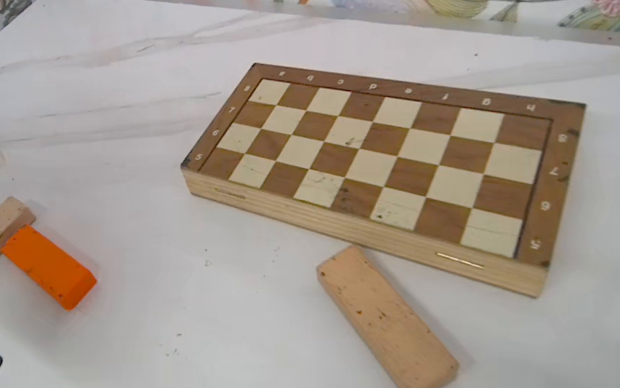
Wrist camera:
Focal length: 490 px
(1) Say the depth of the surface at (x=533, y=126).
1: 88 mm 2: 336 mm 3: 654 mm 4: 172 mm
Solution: 2
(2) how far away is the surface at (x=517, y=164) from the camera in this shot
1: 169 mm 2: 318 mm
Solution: 2
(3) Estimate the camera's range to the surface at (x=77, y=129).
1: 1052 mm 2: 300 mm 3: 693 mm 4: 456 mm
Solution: 4
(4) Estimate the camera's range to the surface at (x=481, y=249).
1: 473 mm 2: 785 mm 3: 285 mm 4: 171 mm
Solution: 3
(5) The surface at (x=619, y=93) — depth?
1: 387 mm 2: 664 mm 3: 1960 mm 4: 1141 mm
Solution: 1
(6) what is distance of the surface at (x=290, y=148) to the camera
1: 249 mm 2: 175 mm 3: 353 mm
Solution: 3
